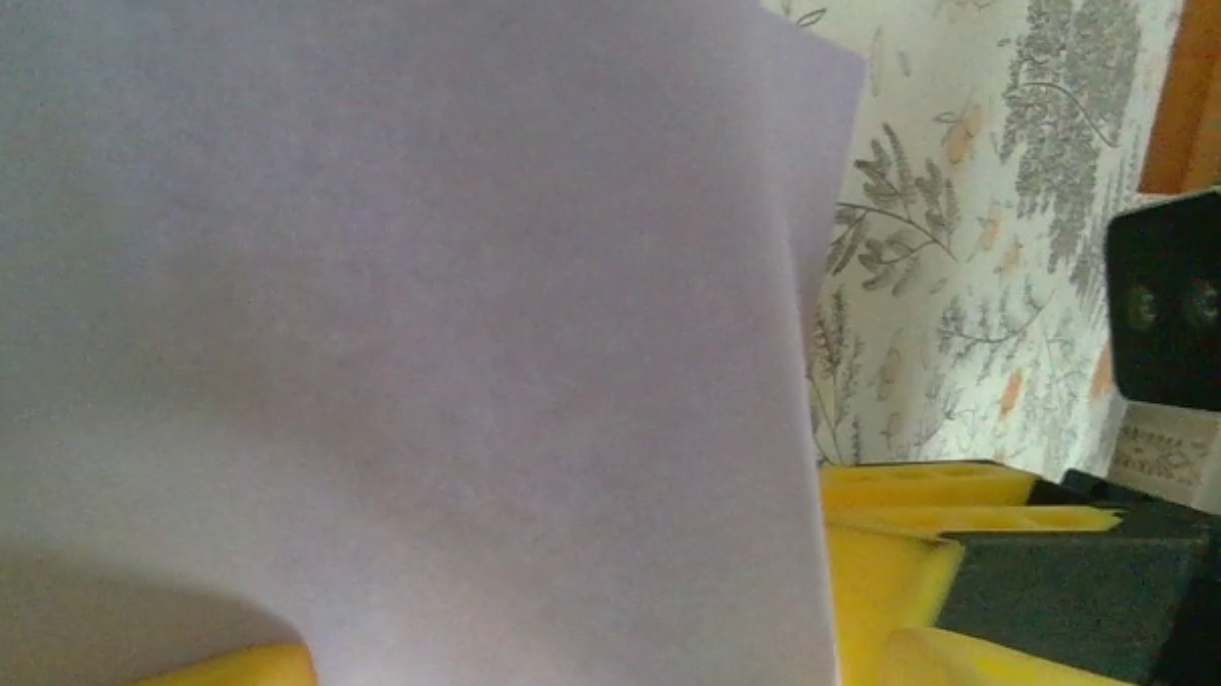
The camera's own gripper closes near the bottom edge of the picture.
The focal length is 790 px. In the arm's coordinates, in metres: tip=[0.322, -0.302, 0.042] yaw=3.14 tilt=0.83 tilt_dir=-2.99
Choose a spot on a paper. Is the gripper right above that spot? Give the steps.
Paper: at (436, 305)
Going straight down, the gripper lands at: (512, 623)
Offset right in the image ≈ -0.004 m
Offset up in the image ≈ 0.043 m
Image right, in the arm's axes = (cos(yaw), sin(yaw)) = (cos(3.14), sin(3.14)) = (-1.000, 0.002)
Image up, in the arm's axes = (-sin(yaw), cos(yaw)) = (-0.002, -1.000)
Move = offset right * image right + offset up * image up = -0.004 * (-1.000, 0.002) + 0.043 * (-0.002, -1.000) = (0.004, -0.043) m
New position = tip + move = (0.322, -0.302) + (0.004, -0.043) = (0.326, -0.345) m
Length of the move = sqrt(0.004^2 + (-0.043)^2) = 0.043 m
Lined up (within 0.02 m)? 0.043 >= 0.02, so no
